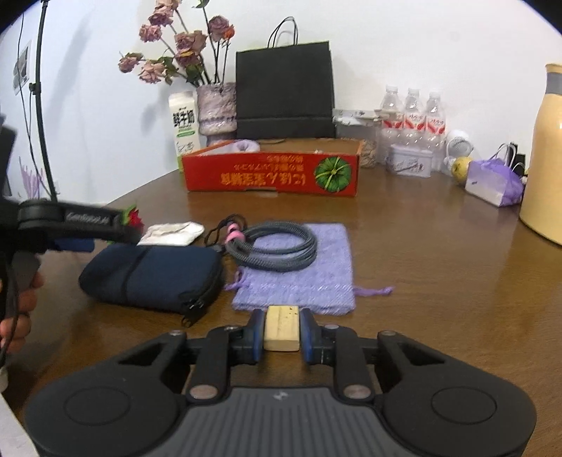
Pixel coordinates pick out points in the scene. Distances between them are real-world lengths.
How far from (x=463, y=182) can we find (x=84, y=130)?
1.495 m

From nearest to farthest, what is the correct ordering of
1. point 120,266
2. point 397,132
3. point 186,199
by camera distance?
point 120,266, point 186,199, point 397,132

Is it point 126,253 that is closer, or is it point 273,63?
point 126,253

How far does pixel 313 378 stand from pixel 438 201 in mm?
395

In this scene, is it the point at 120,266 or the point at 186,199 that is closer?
the point at 120,266

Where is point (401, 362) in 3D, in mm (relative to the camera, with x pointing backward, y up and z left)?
(-66, -32, -35)

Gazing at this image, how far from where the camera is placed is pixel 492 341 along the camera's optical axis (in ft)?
0.466

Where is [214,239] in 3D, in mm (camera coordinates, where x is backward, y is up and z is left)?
(-299, 17, 79)

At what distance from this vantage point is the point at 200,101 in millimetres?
609

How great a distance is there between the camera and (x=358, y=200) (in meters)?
0.399

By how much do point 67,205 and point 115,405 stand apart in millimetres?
166

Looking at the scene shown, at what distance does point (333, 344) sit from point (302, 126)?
0.611 meters

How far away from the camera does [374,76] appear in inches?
22.21

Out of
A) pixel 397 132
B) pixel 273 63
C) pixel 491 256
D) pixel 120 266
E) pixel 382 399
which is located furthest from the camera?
pixel 397 132

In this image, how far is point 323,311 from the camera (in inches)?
7.29

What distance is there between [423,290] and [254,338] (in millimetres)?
171

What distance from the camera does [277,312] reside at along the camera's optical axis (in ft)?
0.447

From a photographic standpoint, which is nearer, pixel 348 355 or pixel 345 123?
pixel 348 355

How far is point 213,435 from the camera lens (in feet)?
0.136

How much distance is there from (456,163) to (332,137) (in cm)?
31.0

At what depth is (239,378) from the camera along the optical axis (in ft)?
0.471

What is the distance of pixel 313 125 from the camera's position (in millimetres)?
582

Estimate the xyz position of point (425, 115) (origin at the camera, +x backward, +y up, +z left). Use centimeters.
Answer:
(-55.2, 37.3, -38.4)
